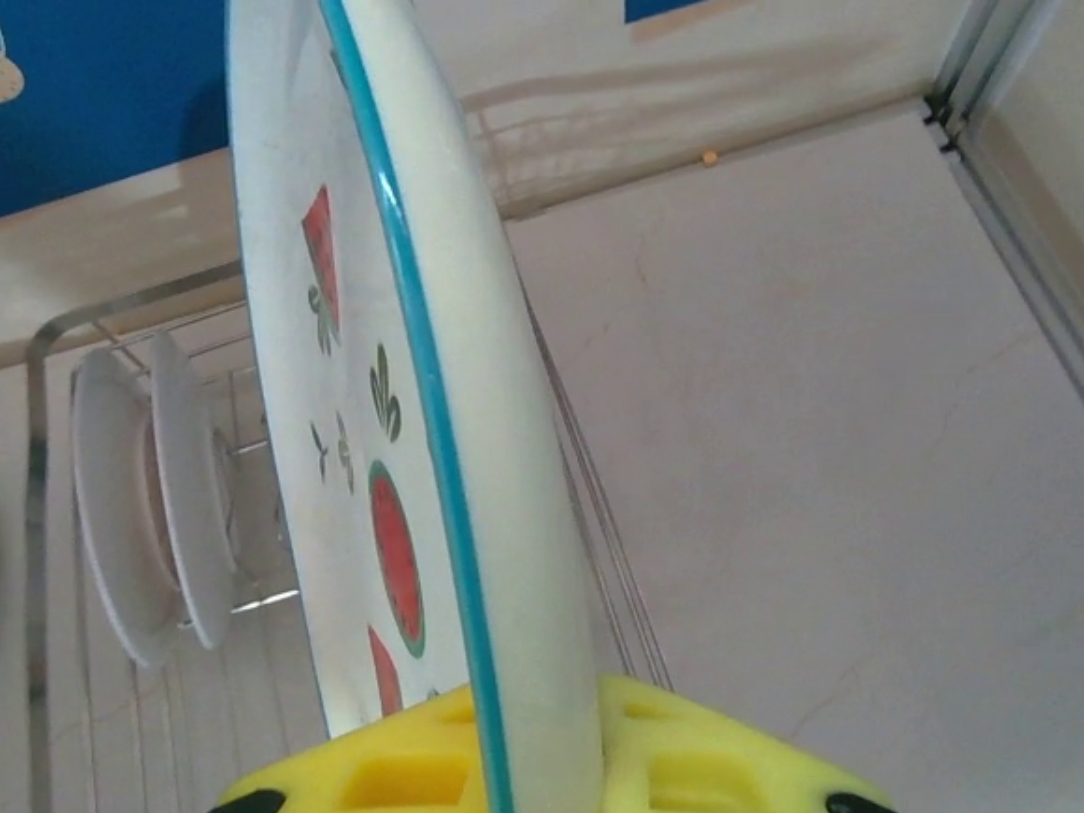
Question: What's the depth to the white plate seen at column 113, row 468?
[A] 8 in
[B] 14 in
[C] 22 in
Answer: B

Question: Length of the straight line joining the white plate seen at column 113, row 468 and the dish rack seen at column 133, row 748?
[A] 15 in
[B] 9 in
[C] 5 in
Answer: B

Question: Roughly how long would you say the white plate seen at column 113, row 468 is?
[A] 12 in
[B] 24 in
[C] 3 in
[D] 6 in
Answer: D

